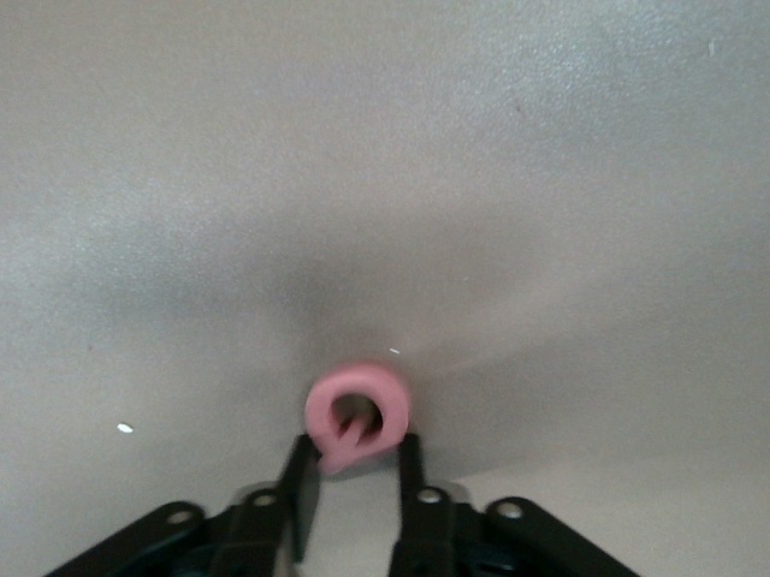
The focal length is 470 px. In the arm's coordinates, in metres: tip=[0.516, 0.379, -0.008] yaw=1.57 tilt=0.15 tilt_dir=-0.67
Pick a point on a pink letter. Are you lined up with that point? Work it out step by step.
Pink letter: pixel (355, 414)
Spot straight below the gripper: (357, 459)
Offset right in the picture ≈ 0.001 m
Offset up in the picture ≈ 0.021 m
Picture right, in the arm's axes = (cos(yaw), sin(yaw)) = (cos(1.57), sin(1.57)) = (0.001, 1.000)
Picture up, in the arm's axes = (-sin(yaw), cos(yaw)) = (-1.000, 0.001)
Move = offset right × picture right + offset up × picture up = 0.001 × (0.001, 1.000) + 0.021 × (-1.000, 0.001) = (-0.021, 0.001) m
Target = tip + move = (0.516, 0.379) + (-0.021, 0.001) = (0.495, 0.380) m
Distance to move = √((-0.021)² + 0.001²) = 0.021 m
Lined up (within 0.02 m)? 0.021 ≥ 0.02, so no
